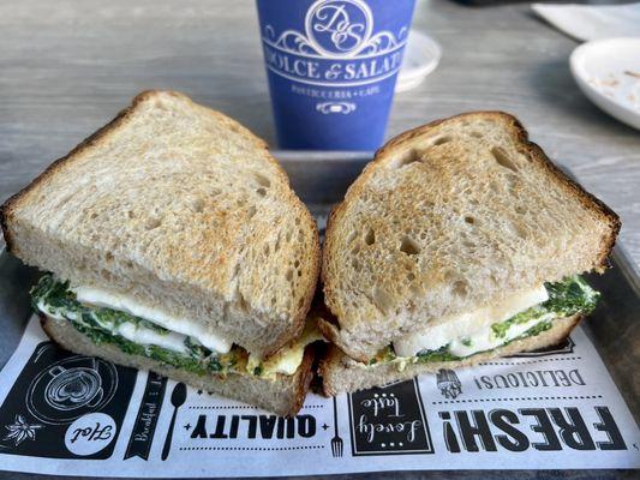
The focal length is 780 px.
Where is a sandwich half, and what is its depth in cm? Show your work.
Location: (455, 253)
Edges: (326, 335), (573, 181)
Span in the image = √((573 - 326)² + (335 - 181)²) = 291 px
True span ≈ 10.4 cm
Depth = focal length · true span / span in the image = 780 · 10.4 / 291 = 27.9 cm
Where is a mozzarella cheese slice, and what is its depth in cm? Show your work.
Location: (151, 317)
Edges: (72, 288), (231, 346)
Span in the image = √((231 - 72)² + (346 - 288)²) = 169 px
True span ≈ 5.9 cm
Depth = focal length · true span / span in the image = 780 · 5.9 / 169 = 27.2 cm
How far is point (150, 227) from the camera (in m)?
0.278
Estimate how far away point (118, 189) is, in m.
0.291
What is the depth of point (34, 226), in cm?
27.5
